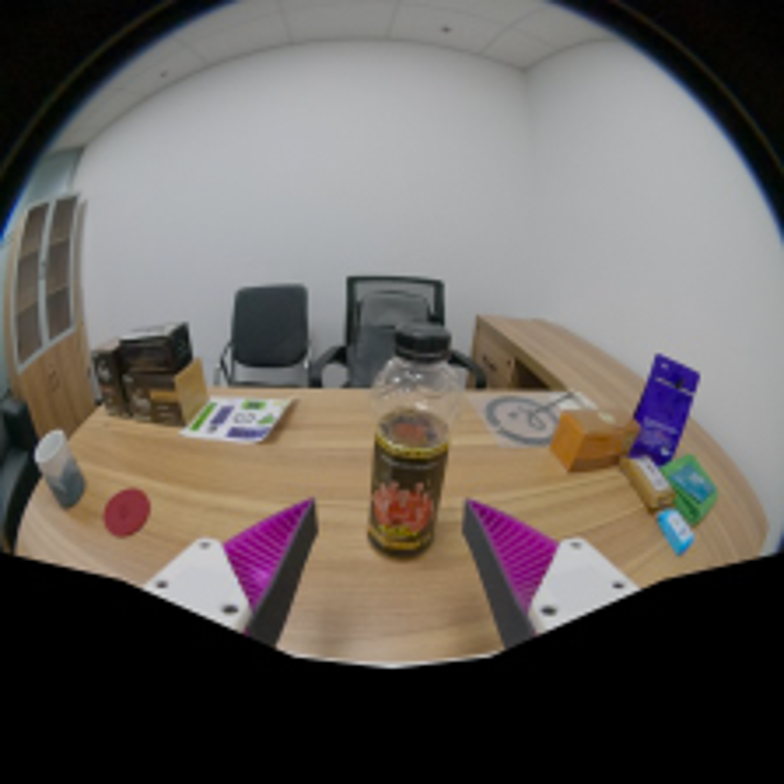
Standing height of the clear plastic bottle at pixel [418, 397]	228mm
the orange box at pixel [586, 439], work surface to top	77mm
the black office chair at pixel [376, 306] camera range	1159mm
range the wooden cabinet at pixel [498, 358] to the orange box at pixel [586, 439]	791mm
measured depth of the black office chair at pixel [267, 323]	1342mm
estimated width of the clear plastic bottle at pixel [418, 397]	53mm
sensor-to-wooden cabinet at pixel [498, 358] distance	1136mm
